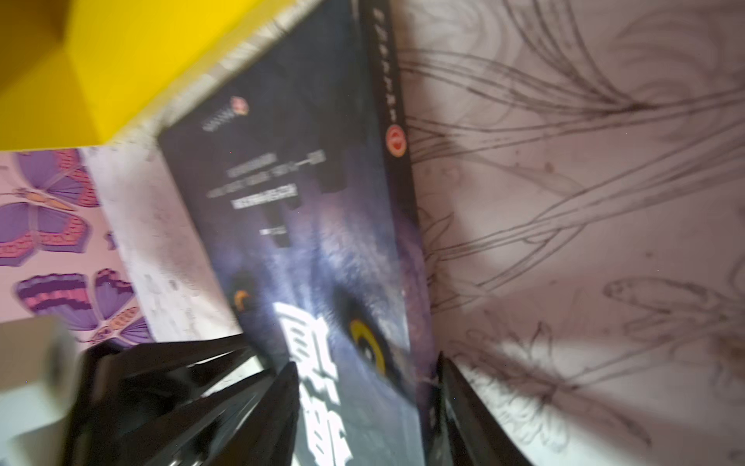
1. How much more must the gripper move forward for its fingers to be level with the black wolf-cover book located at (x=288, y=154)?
37 mm.
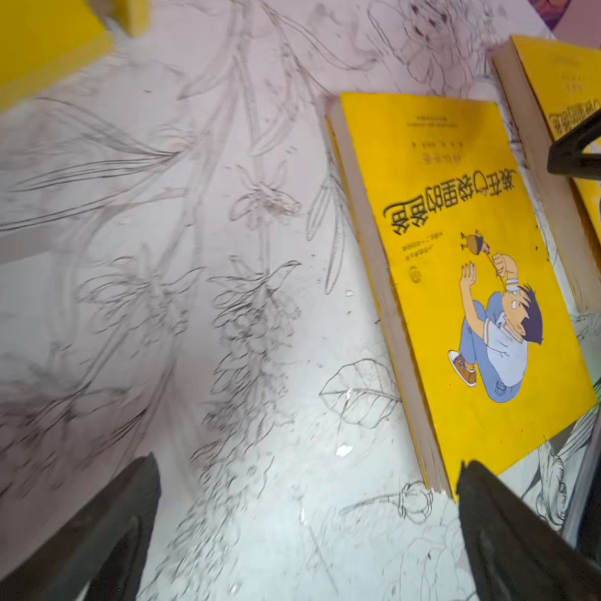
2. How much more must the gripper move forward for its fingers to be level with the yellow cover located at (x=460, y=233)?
145 mm.
